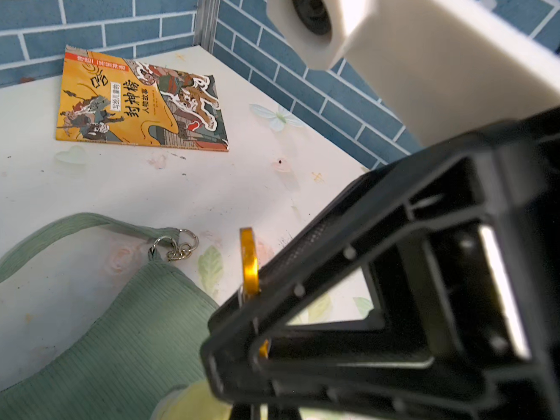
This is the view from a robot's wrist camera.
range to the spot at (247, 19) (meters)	0.590
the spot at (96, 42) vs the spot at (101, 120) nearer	spot at (101, 120)
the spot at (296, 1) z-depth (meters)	0.082
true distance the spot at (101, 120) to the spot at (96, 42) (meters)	0.186
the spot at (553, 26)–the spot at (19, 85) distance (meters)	0.703
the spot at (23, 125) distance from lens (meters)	0.340
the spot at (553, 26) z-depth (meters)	0.383
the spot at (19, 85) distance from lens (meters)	0.375
